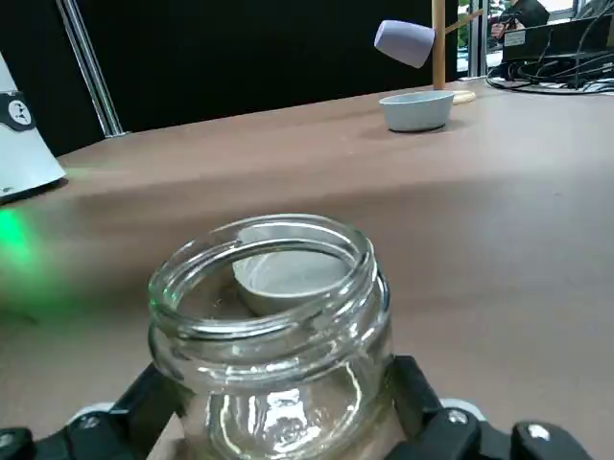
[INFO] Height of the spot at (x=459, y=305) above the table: 0 millimeters
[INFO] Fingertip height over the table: 16 millimeters
